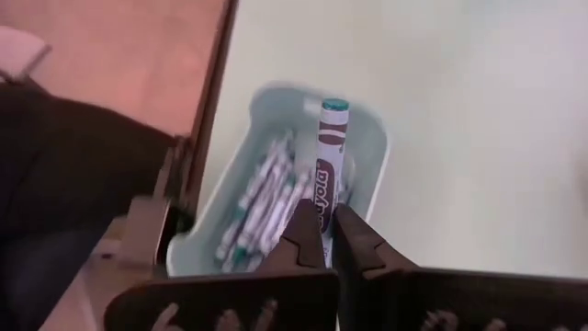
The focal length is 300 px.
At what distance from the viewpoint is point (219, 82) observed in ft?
0.89

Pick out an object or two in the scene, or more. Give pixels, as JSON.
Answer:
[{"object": "clear tray", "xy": [373, 138]}]

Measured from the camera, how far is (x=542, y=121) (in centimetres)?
25.6

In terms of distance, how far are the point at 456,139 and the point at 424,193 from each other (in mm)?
60

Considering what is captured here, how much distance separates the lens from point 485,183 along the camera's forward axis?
236mm

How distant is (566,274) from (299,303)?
0.864 ft

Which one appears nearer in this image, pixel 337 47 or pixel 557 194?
pixel 557 194

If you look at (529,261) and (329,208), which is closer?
(329,208)

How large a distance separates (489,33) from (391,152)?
173 mm

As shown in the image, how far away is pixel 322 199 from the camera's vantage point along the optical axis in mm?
97

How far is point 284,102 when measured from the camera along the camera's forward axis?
225mm

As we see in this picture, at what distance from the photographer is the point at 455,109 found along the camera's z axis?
263 millimetres

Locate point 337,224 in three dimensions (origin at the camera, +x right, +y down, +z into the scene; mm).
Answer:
(11, 17, 85)

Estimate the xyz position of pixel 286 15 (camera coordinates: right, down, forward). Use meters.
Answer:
(-0.014, -0.162, 0.315)

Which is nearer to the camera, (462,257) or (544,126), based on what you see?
(462,257)

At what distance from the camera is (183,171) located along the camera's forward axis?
22.4 centimetres

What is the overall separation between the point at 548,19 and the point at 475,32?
0.255 ft

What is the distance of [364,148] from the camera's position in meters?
0.23
